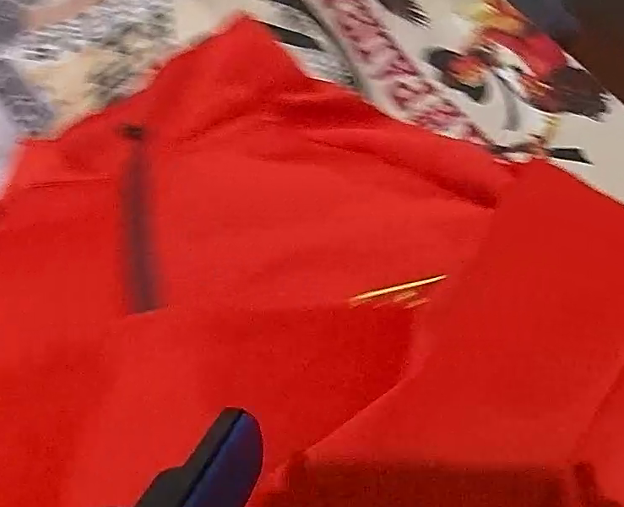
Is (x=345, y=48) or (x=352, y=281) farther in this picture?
(x=345, y=48)

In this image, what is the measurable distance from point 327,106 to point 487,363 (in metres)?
0.185

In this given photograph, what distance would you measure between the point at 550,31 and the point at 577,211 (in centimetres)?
110.9

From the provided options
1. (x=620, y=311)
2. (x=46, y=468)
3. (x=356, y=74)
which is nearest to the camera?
(x=46, y=468)

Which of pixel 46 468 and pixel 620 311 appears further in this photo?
pixel 620 311

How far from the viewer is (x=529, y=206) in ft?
0.782

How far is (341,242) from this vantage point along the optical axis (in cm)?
22.2

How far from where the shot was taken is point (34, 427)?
188 mm

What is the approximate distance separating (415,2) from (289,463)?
352 millimetres

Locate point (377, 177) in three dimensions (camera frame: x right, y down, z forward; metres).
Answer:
(0.032, -0.038, 0.253)

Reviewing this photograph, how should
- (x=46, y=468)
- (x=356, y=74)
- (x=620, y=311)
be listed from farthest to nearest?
(x=356, y=74)
(x=620, y=311)
(x=46, y=468)

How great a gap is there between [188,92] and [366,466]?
218mm

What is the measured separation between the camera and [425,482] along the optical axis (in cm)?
15.9

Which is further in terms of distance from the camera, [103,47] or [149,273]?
[103,47]

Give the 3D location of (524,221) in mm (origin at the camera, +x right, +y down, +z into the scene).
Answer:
(101, -16, 233)

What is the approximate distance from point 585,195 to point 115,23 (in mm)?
360

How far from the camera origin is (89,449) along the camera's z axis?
17.6 centimetres

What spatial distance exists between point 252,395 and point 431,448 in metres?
0.065

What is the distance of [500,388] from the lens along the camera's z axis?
178 millimetres

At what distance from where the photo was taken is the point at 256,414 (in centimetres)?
17.5

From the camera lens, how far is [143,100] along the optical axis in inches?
12.16

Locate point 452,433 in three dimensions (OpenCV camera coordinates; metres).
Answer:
(0.047, 0.063, 0.168)

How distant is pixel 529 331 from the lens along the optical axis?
7.68 inches
